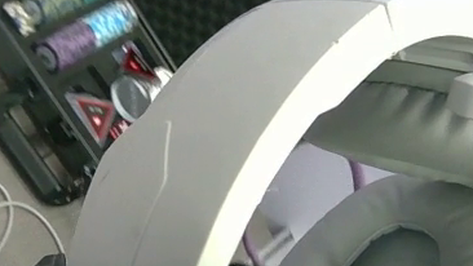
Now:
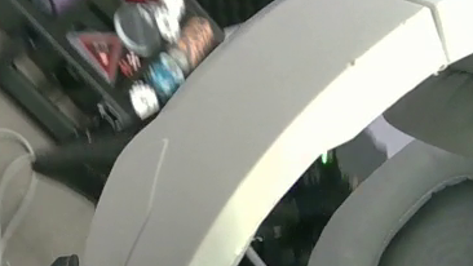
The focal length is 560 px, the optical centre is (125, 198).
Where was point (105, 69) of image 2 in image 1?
[96, 132]
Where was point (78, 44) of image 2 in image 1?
[74, 104]
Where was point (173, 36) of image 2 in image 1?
hidden
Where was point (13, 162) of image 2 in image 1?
out of view
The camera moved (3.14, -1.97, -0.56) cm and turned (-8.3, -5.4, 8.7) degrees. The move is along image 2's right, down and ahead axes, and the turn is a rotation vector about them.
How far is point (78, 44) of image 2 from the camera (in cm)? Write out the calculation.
Match in image 1: (74, 104)
Lens distortion: small
Corrected for the turn = (74, 104) rotated by (8.3, 5.4, -8.7) degrees = (106, 24)
Disparity in x = 106 - 78 = 28 px
Pixels from centre = 106 - 125 = -19 px
Depth = (focal length × move right - pixels from centre × move ahead) / disparity = (560 × 3.14 - (-19) × (-0.56)) / 28 = (1758.4 - 10.64) / 28 = 1747.76 / 28 = 62.4 cm
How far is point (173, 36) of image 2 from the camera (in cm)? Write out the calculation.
Match in image 1: hidden, so can't triangulate
Depth by eye ≈ 68.7 cm
